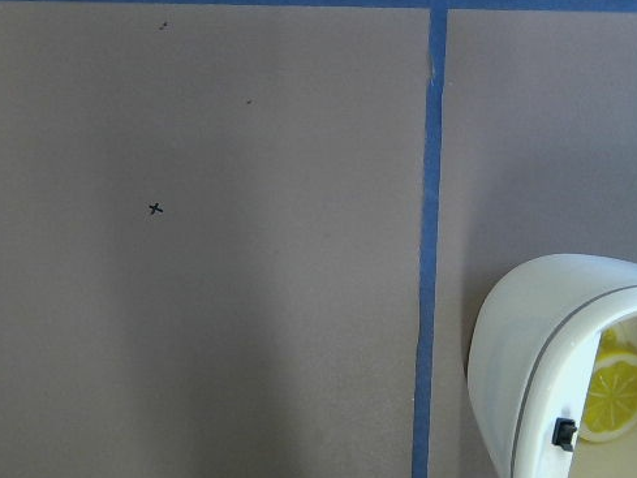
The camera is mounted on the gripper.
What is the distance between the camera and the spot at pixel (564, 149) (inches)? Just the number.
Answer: 14.0
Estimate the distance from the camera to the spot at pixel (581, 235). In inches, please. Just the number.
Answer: 14.3
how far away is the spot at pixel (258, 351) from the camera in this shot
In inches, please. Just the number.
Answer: 14.9
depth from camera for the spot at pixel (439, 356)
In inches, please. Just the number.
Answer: 14.8
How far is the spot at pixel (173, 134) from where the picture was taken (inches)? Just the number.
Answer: 14.3
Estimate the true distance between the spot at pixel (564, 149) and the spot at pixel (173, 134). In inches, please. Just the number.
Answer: 9.2
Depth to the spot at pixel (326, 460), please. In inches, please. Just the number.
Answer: 15.2
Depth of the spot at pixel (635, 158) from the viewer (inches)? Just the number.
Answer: 14.0
